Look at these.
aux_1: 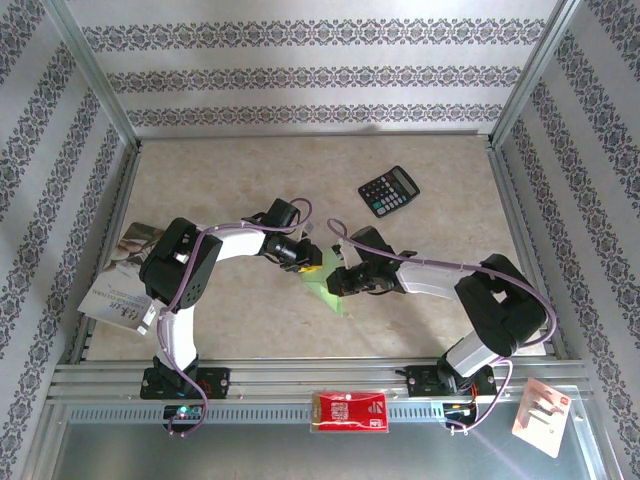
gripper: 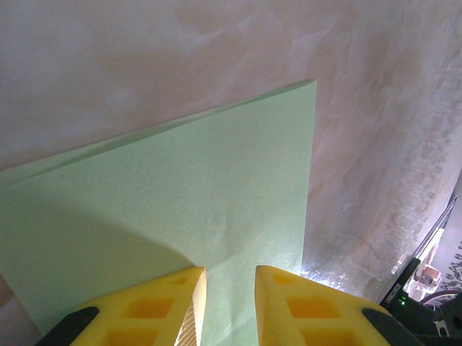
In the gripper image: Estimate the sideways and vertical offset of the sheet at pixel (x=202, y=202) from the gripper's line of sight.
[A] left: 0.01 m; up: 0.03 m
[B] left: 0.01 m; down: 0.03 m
A
